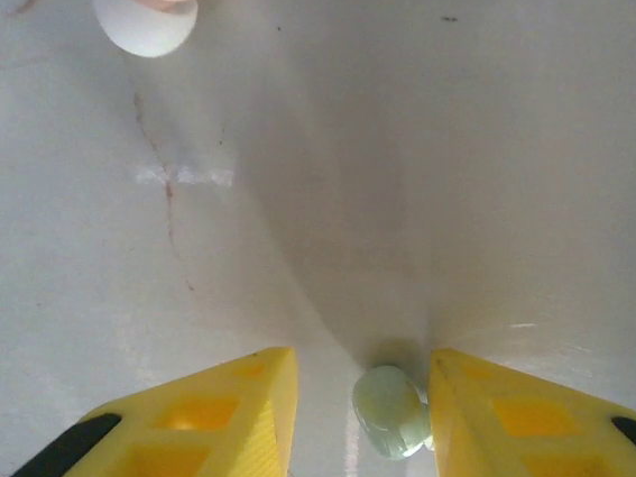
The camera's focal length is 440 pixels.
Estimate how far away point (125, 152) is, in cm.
7.5
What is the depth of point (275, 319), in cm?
9.4
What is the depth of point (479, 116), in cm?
6.7
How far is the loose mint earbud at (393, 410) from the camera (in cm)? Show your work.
Physical span ≈ 2.0 cm
Endpoints: (372, 368), (414, 452)
Span in the image = √((414 - 372)² + (452 - 368)²) = 94 px
Depth = focal length · physical span / span in the image = 440 · 2.0 / 94 = 9.4 cm
